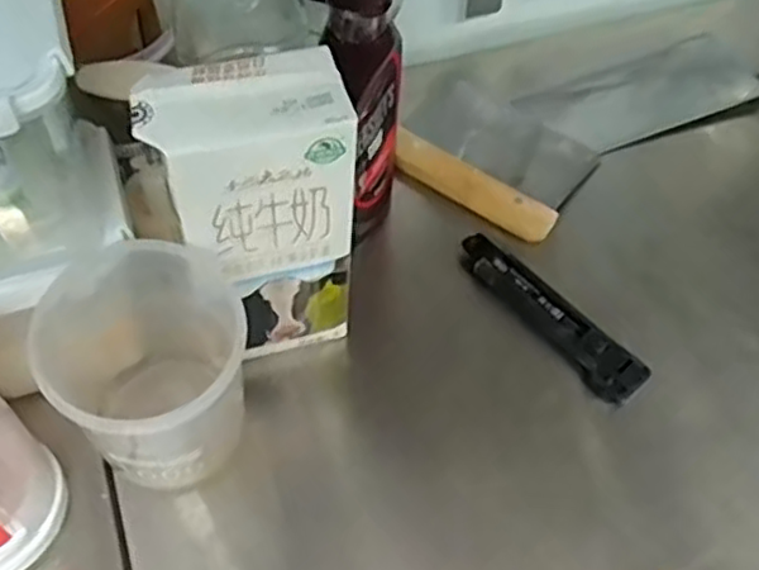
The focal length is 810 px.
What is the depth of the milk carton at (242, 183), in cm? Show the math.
Edge pixels: (246, 57), (247, 358)
Physical size ≈ 17.3 cm
Size in pixels = √((247 − 246)² + (358 − 57)²) = 301 px
Distance from the camera = focal length × physical size / size in pixels = 810 × 17.3 / 301 = 46.6 cm
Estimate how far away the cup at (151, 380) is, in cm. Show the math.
Edge pixels: (140, 239), (141, 486)
Physical size ≈ 13.5 cm
Size in pixels = √((141 − 140)² + (486 − 239)²) = 247 px
Distance from the camera = focal length × physical size / size in pixels = 810 × 13.5 / 247 = 44.3 cm
